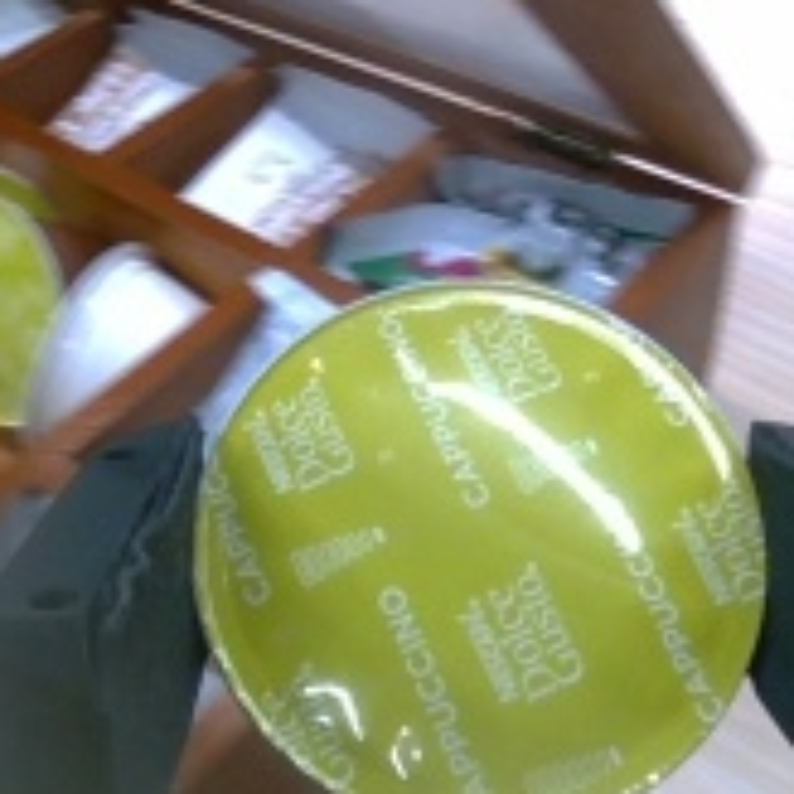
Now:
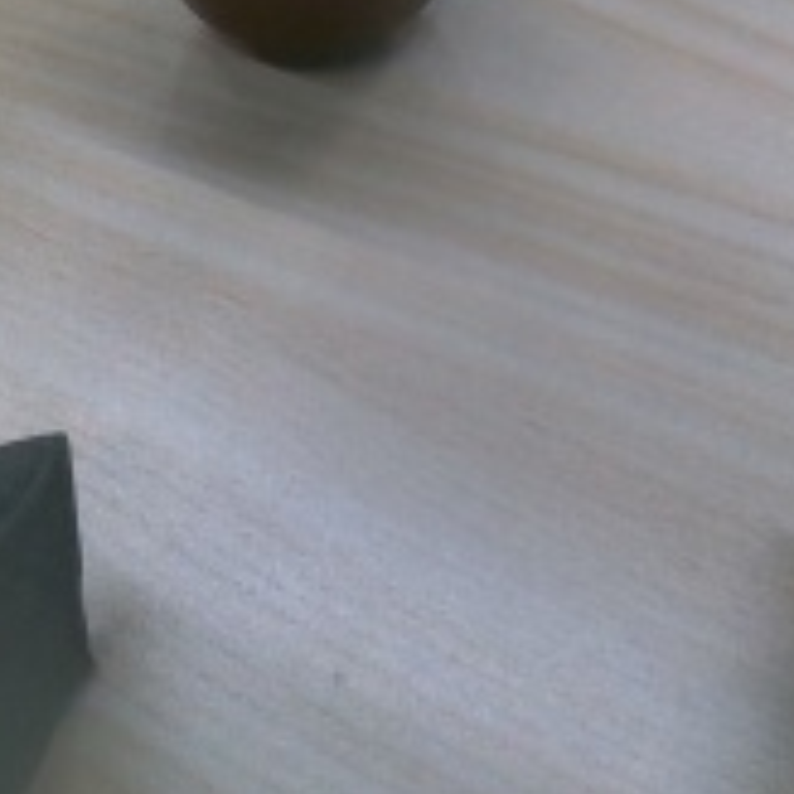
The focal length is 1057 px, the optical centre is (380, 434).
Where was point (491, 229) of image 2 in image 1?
out of view
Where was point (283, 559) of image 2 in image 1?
out of view
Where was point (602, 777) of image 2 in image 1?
out of view
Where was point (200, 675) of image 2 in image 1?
out of view
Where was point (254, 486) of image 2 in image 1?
out of view
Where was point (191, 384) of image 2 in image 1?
out of view
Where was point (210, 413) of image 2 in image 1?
out of view
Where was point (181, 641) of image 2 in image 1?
out of view
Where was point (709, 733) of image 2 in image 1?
out of view
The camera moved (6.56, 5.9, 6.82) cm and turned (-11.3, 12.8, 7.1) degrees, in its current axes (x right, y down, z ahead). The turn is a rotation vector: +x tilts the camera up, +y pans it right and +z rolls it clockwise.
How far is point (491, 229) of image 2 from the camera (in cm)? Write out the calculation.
Same point in image 1: out of view, so can't triangulate
Depth ≈ 13.2 cm
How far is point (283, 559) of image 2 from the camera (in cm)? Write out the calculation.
Same point in image 1: out of view, so can't triangulate
Depth ≈ 11.1 cm
